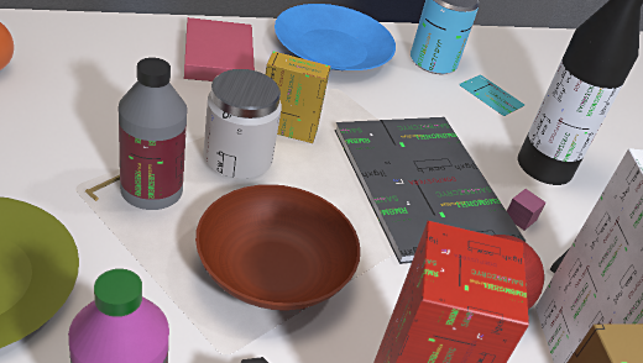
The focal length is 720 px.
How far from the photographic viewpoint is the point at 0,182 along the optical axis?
2.466 feet

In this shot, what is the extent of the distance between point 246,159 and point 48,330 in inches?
10.54

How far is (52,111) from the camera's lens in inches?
33.33

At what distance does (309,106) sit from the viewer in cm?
85.0

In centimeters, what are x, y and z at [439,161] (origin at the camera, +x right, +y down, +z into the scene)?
(14.5, -2.5, 88.1)

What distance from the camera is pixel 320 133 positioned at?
35.49 inches

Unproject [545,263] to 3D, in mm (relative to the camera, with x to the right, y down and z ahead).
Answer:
(252, 92, 797)

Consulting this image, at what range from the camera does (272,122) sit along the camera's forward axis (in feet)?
2.543

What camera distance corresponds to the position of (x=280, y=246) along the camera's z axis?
0.743 meters

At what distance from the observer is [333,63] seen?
1.020 metres

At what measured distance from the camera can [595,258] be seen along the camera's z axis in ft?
2.088

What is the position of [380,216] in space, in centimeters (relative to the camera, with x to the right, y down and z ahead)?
(6.6, 3.9, 80.0)

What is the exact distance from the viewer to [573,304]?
2.189ft
